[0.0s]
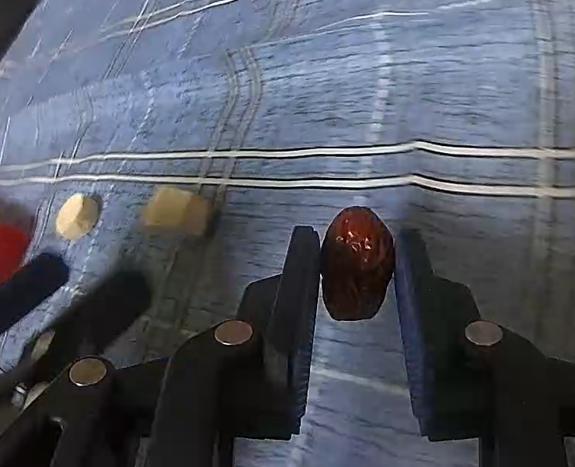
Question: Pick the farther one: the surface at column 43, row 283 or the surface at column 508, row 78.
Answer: It's the surface at column 43, row 283.

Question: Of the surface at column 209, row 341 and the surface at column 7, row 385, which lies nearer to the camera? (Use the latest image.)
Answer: Going with the surface at column 209, row 341.

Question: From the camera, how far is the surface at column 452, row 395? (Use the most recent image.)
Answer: Looks like 73 mm.

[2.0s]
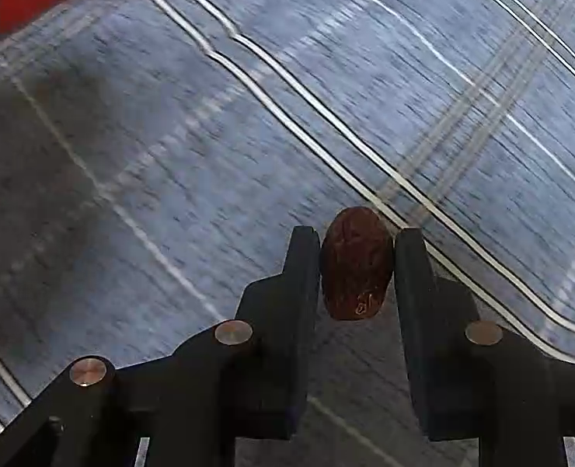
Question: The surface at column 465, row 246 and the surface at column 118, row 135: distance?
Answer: About 138 mm apart.

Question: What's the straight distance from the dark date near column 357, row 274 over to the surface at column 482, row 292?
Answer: roughly 78 mm

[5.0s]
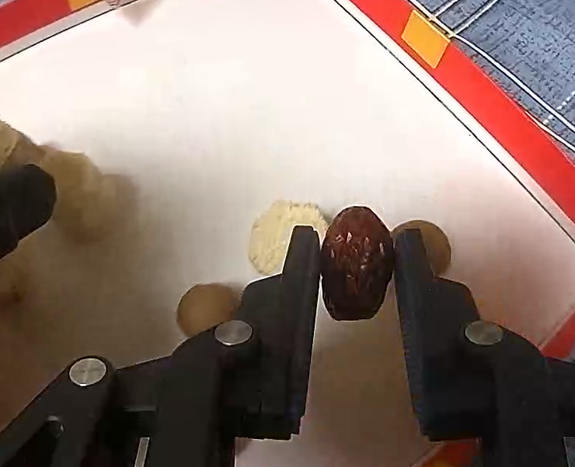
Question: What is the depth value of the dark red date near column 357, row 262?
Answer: About 119 mm from the camera.

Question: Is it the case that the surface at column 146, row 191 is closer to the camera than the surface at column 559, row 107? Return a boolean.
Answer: True

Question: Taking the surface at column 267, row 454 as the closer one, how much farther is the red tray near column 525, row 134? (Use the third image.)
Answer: The red tray near column 525, row 134 is 32 mm farther back.

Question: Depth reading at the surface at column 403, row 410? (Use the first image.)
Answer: Estimated at 137 mm.

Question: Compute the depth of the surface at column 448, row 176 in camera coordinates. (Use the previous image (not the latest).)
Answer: Estimated at 188 mm.

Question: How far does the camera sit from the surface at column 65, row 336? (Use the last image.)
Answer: Somewhere near 158 mm.

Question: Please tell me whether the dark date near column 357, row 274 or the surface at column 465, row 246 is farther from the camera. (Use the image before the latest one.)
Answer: The surface at column 465, row 246 is deeper.

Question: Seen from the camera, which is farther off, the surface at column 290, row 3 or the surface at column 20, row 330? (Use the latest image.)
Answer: The surface at column 290, row 3 is more distant.

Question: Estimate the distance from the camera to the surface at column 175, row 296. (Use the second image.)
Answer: The camera is 154 mm from the surface at column 175, row 296.

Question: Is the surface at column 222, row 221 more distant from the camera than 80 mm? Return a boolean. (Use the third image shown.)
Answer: True

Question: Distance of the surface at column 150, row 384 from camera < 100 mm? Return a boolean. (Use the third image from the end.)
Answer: True

